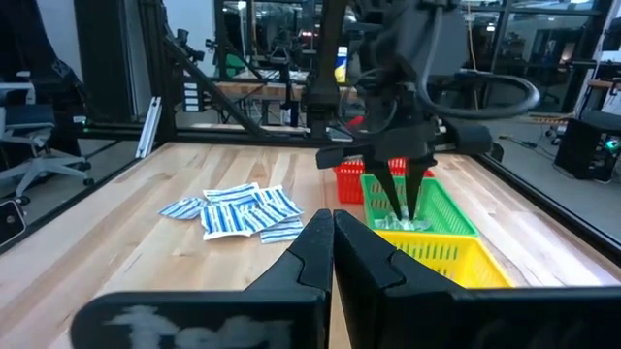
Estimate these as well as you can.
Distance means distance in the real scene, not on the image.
As the crow flies, the point at (203, 288) to the point at (561, 178) is 339.3 cm.
The z-distance from the camera to the point at (82, 167) is 253.6 cm.
The point at (540, 18) sits deeper in the scene than the point at (56, 321), by 378.3 cm.
